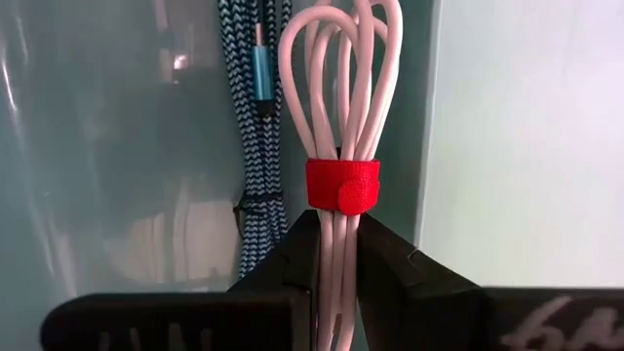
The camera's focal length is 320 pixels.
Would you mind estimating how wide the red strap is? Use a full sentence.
The red strap is approximately 19 millimetres in width.
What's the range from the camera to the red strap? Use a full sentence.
The red strap is at a depth of 83 millimetres.
